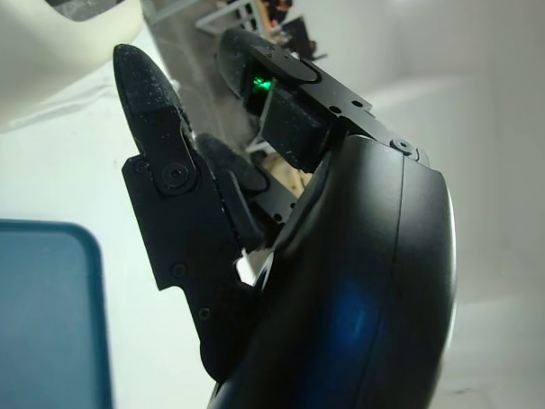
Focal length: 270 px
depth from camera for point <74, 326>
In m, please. About 0.235 m from the camera.
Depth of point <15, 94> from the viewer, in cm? Approximately 11.6 cm.
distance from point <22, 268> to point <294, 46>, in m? Best guess: 3.689 m.
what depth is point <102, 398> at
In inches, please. Maybe 9.7 in.
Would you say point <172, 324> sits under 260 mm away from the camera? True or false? false
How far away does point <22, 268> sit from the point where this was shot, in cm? It's about 20.2 cm away.
